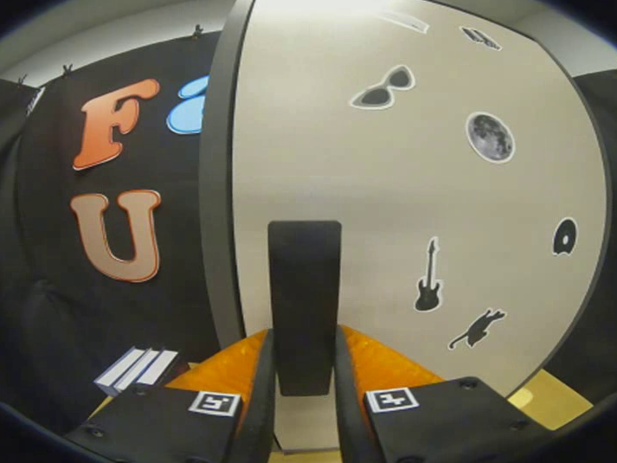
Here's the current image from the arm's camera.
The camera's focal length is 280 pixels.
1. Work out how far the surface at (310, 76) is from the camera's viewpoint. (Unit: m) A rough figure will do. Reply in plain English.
From where the picture was taken, the surface at (310, 76) is about 0.15 m away.
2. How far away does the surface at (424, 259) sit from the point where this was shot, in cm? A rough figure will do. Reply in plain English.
The distance from the camera to the surface at (424, 259) is 17 cm.
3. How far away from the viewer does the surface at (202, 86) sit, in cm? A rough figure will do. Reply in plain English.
From the lens, the surface at (202, 86) is about 63 cm away.
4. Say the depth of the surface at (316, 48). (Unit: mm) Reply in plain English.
The camera is separated from the surface at (316, 48) by 143 mm.
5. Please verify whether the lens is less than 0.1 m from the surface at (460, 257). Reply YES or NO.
NO.
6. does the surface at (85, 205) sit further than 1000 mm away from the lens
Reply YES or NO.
NO.
